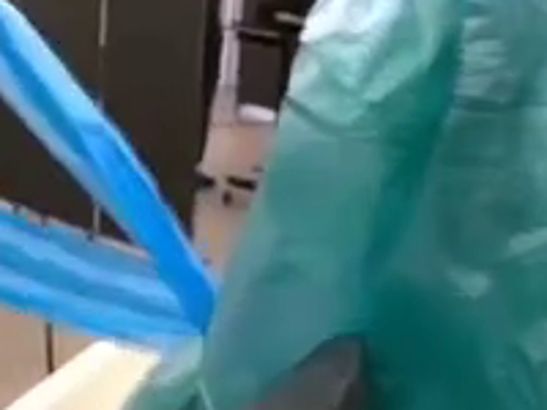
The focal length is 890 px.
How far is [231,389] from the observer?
116 mm

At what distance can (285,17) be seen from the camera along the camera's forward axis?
418.0cm

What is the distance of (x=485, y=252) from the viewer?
0.107 meters

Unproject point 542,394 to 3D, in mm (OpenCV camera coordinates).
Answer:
(33, 23, 104)

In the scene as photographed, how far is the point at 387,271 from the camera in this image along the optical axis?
112 mm

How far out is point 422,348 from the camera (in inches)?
4.32

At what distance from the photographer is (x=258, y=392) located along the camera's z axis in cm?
11.4

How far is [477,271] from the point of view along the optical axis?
10.7 cm

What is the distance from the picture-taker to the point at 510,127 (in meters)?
0.108

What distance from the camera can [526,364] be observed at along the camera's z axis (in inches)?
4.11
